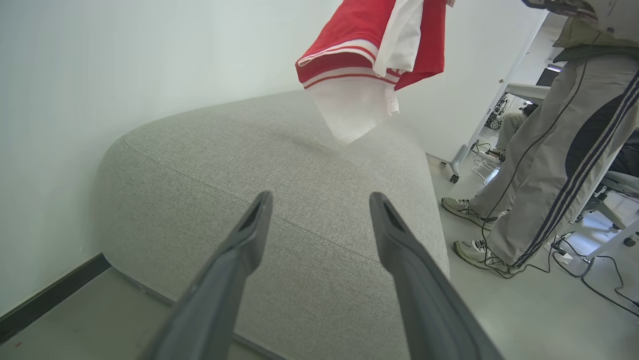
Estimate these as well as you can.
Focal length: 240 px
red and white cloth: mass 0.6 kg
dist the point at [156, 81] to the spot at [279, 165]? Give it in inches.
Roughly 11.6 inches
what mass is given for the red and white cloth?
0.6 kg
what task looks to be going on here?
Someone seems to be handling a red and white cloth over the grey padded surface, maybe to place or fold it.
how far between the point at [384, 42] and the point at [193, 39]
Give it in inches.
Roughly 15.6 inches
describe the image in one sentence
A two-fingered gripper points at a grey fabric-covered padded surface by a white wall, with a red and white cloth hanging above it and a person in light track pants standing at the right.
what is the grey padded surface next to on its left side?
It's next to a white wall.
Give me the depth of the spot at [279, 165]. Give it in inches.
Roughly 14.4 inches
